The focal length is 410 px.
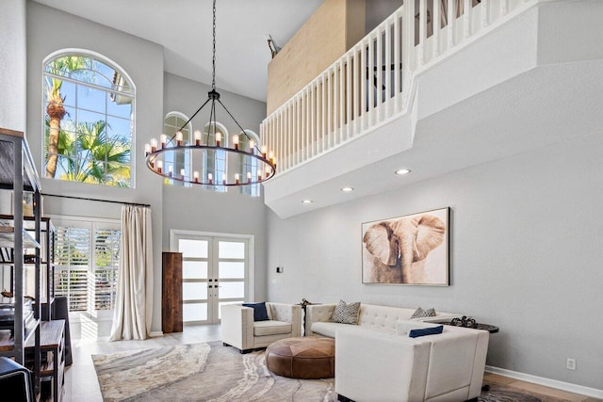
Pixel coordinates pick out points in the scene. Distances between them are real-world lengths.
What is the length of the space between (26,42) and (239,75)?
13.0 ft

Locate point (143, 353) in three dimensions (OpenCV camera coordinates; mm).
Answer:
(-2303, 2228, 5938)

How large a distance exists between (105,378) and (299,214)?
194 inches

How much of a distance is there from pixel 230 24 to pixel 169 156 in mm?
3085

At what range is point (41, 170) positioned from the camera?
22.1 ft

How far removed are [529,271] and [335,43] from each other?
402cm

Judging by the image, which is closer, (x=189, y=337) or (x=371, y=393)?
(x=371, y=393)

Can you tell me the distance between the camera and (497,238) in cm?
491

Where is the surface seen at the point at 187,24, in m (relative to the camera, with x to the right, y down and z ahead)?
(-2.09, -3.21, 7.41)

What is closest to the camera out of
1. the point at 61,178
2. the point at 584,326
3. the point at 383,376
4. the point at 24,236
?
the point at 24,236

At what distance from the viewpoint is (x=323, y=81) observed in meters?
6.04

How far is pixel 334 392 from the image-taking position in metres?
4.09

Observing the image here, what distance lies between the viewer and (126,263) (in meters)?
7.23

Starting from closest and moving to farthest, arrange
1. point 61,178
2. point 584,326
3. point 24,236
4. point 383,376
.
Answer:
point 24,236, point 383,376, point 584,326, point 61,178

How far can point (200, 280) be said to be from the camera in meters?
8.98

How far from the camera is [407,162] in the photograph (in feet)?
16.8

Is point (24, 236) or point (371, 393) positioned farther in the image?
point (371, 393)

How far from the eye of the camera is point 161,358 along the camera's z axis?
18.5 ft

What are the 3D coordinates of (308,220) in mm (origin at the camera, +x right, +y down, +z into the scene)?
(147, 410, 8438)

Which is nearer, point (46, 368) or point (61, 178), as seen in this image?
point (46, 368)

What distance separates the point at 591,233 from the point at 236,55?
6.88 metres

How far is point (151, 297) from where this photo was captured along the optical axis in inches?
294

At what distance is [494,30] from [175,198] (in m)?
6.97
